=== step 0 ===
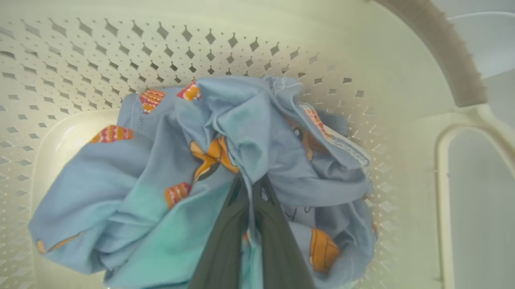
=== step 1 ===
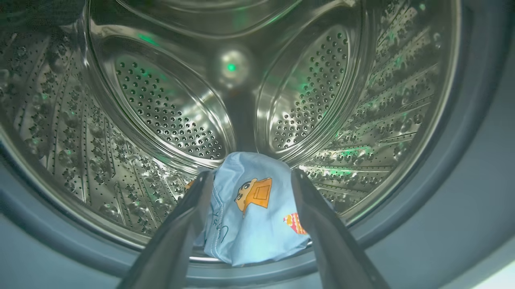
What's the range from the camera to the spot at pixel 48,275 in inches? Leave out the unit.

5.1

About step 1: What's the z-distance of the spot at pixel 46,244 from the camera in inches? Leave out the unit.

5.7

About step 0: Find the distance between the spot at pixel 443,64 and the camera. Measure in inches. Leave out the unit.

2.9

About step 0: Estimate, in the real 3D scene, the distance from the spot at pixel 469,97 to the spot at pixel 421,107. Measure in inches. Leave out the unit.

0.6

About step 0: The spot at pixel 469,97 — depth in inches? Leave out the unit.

2.8

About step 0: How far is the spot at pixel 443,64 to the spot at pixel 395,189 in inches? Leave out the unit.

2.5

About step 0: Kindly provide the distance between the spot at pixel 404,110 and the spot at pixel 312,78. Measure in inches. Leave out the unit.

2.0

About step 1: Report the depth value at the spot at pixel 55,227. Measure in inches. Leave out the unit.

6.3

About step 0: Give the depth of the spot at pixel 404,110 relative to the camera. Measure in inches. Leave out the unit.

3.5

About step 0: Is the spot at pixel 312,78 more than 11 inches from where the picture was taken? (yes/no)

no

